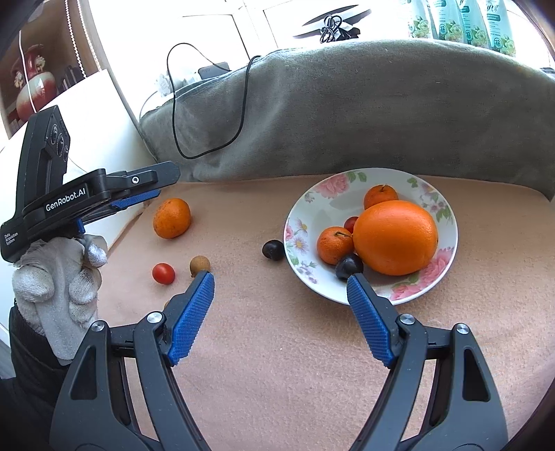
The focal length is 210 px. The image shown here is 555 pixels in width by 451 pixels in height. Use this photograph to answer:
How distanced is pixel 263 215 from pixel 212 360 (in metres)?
0.200

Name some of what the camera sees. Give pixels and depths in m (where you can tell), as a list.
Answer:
- cherry tomato (350, 223)
- floral plate (332, 205): 0.250 m
- dark plum (348, 266): 0.170 m

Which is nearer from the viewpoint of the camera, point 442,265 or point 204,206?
point 442,265

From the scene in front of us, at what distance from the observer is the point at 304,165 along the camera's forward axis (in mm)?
290

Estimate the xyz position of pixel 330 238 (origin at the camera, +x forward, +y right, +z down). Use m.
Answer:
(0.192, 0.047, 0.018)

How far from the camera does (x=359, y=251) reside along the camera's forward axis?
17.1cm

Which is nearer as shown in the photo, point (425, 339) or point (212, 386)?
point (425, 339)

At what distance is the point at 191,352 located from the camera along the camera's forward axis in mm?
176

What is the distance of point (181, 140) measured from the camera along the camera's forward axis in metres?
0.368

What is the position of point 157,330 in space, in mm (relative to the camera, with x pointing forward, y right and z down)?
(62, -45, 41)

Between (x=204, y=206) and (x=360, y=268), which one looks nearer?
(x=360, y=268)

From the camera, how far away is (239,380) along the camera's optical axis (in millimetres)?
146

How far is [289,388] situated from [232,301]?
0.368 ft

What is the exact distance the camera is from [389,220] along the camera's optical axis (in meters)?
0.149

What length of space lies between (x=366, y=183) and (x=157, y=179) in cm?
22.8

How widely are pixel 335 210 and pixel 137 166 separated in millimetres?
479

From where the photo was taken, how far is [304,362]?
0.480 ft

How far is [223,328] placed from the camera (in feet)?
0.632
